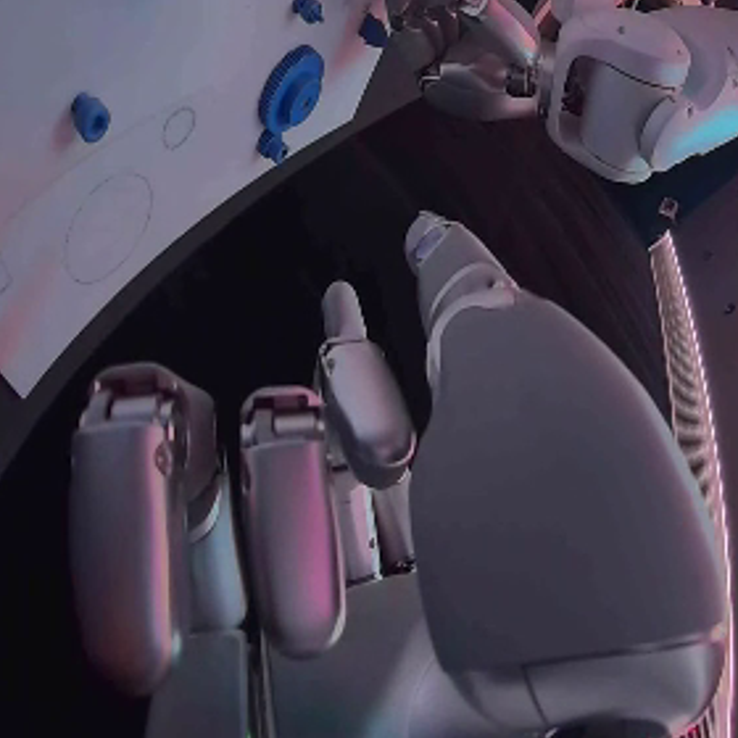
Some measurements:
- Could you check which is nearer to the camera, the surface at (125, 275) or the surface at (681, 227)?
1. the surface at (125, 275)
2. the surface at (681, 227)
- 1
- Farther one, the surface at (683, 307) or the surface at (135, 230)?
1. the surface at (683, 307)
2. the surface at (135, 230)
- 1
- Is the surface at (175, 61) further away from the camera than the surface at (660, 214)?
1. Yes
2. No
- 2
